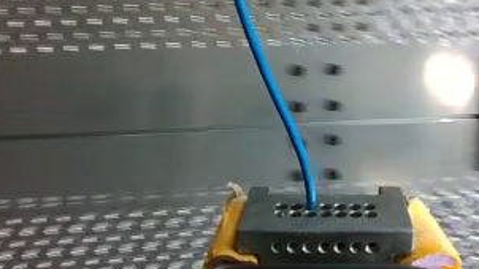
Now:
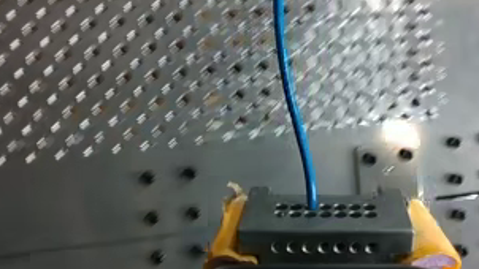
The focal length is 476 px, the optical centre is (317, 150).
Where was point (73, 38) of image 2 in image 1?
out of view
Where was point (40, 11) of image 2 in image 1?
out of view
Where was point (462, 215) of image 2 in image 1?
out of view
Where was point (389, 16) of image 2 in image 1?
out of view
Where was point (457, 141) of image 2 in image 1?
out of view
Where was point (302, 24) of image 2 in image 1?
out of view
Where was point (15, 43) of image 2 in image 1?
out of view
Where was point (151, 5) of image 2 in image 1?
out of view
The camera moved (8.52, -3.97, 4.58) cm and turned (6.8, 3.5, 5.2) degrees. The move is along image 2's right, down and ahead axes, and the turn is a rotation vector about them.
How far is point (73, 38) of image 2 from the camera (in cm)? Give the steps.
In image 1: out of view, so can't triangulate
Estimated depth ≈ 34.4 cm
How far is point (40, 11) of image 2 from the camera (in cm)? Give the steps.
In image 1: out of view, so can't triangulate
Estimated depth ≈ 34.0 cm
